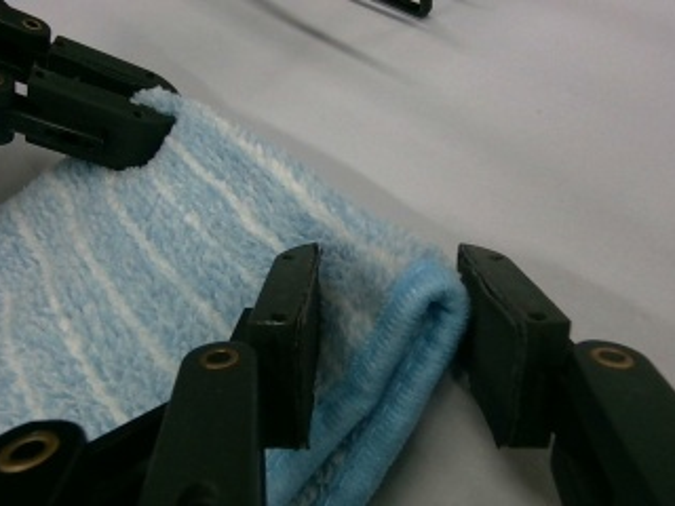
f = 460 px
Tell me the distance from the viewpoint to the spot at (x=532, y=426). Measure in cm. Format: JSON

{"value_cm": 7}

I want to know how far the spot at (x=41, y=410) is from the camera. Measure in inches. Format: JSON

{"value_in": 4}

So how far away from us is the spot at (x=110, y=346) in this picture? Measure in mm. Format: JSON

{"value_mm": 105}

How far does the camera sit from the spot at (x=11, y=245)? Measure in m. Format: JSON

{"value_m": 0.14}

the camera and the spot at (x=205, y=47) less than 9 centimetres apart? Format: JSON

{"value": false}

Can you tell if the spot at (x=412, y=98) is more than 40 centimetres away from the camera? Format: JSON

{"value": false}

